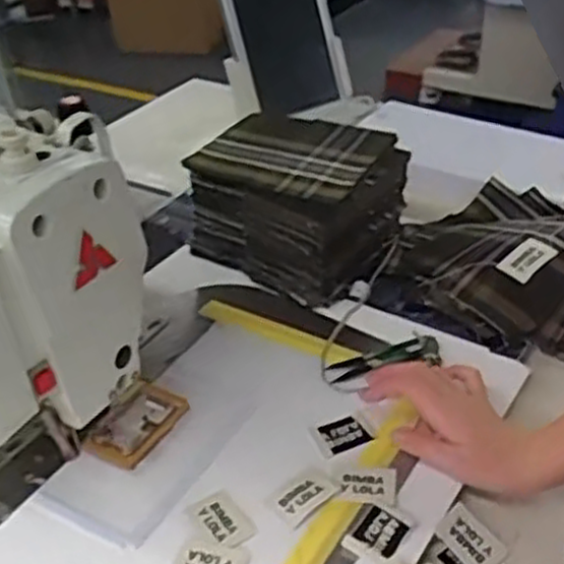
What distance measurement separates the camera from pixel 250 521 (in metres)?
0.579

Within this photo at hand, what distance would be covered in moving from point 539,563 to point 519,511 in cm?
4.2

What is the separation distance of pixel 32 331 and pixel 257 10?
2.257 ft

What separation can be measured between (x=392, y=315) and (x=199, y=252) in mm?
227

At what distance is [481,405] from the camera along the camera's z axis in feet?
2.120

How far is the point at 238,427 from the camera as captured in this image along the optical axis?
0.660 metres

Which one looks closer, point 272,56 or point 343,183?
point 343,183

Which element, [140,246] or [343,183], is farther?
[343,183]

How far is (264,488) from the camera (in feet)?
1.987

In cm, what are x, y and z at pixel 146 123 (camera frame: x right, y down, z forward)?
(-20.0, -23.4, 120.6)

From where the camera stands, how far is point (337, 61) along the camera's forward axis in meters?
1.128

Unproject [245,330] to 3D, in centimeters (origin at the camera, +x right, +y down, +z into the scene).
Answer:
(-3.5, 4.6, 76.5)

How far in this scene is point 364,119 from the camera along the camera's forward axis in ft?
3.729

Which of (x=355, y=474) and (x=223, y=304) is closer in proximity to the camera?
(x=355, y=474)

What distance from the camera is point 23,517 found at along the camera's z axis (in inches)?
23.17

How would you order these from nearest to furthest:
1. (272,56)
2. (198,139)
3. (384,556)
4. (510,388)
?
(384,556), (510,388), (272,56), (198,139)

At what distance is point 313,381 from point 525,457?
202 millimetres

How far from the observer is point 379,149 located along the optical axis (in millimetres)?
812

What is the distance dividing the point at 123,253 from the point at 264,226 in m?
0.242

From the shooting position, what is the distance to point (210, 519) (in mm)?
581

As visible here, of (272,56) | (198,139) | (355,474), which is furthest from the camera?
(198,139)

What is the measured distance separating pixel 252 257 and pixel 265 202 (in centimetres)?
7.4

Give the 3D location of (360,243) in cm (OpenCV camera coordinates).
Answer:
(7.8, -3.8, 79.8)
